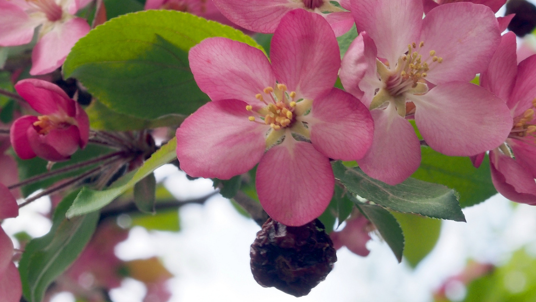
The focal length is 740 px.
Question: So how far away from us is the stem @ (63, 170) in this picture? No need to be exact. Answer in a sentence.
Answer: Its depth is about 163 millimeters.

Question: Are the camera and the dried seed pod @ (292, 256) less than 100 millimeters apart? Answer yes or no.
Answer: no

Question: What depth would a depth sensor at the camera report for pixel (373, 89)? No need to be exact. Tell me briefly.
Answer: About 137 millimeters.

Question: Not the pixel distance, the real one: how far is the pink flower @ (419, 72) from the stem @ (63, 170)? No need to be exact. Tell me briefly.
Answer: 79 millimeters or so.

